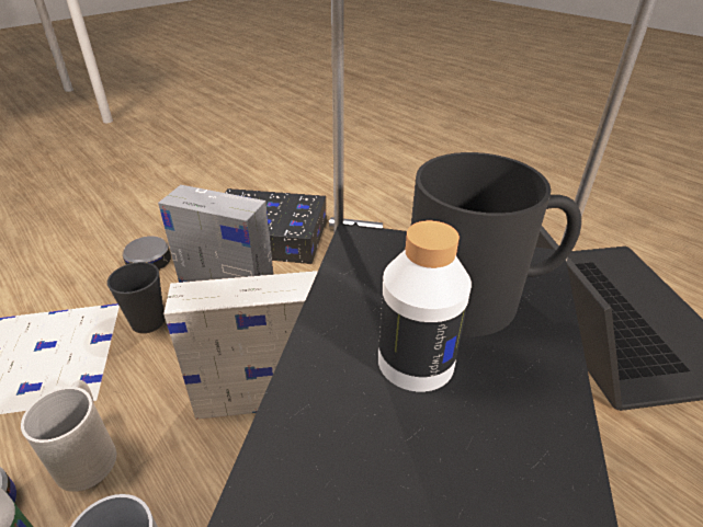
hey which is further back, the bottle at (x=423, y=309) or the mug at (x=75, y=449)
the mug
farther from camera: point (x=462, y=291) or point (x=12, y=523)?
point (x=12, y=523)
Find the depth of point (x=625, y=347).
78.7 centimetres
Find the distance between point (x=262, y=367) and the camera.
63.9 centimetres
